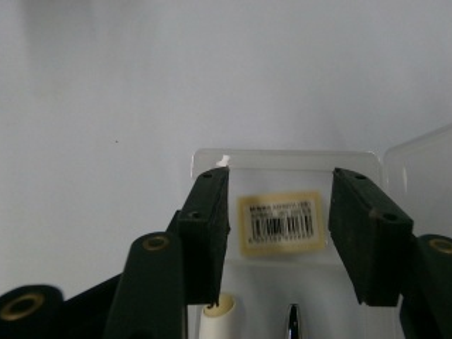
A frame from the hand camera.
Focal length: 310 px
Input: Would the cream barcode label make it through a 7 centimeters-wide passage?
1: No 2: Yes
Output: 2
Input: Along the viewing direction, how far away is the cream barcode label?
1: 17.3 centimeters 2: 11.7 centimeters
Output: 2
